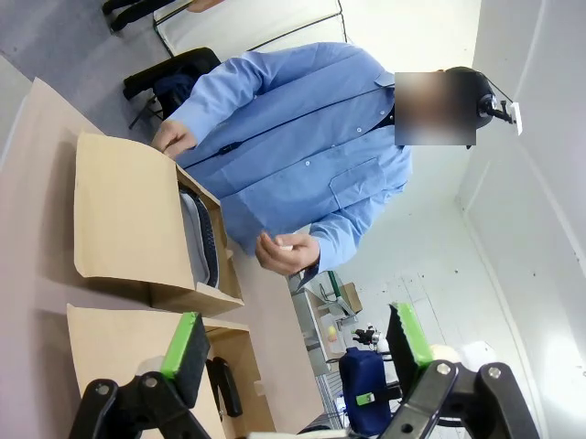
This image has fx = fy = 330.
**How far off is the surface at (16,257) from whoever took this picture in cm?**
~26.7 centimeters

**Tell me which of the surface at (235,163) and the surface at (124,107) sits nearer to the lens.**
the surface at (235,163)

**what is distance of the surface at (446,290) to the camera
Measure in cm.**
~362.7 centimeters

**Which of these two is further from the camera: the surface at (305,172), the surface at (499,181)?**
the surface at (499,181)

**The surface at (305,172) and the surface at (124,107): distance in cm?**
~164.9 centimeters

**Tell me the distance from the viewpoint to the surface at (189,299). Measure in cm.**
~49.4 centimeters

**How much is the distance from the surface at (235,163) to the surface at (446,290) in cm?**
~356.8 centimeters

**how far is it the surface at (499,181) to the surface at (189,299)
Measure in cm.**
~348.2 centimeters

